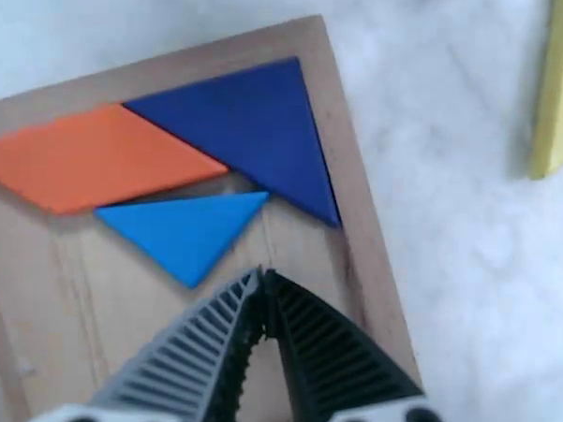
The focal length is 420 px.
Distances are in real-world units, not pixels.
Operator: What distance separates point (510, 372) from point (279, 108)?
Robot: 0.106 m or so.
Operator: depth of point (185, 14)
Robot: 0.130 m or so.
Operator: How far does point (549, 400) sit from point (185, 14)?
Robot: It comes to 0.162 m.
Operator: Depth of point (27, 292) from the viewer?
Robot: The camera is 0.131 m from point (27, 292).
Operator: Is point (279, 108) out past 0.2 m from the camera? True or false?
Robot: false
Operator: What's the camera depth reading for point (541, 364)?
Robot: The camera is 0.128 m from point (541, 364).
